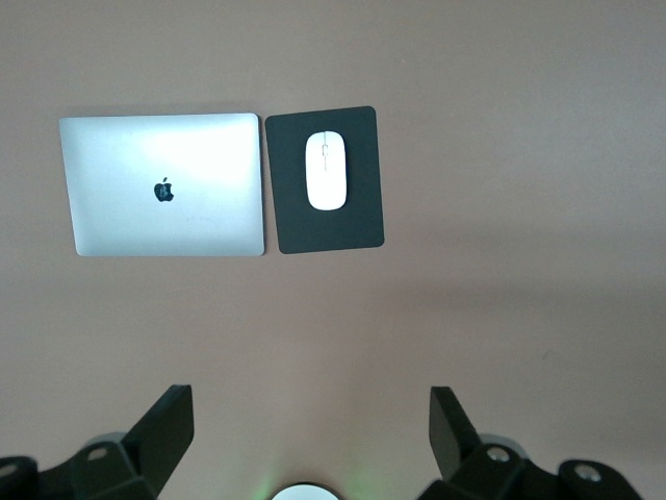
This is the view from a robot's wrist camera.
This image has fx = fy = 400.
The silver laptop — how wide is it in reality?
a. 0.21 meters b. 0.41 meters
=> a.
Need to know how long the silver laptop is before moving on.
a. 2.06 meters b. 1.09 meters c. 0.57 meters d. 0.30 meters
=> d.
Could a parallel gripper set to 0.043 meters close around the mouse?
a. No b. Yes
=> a.
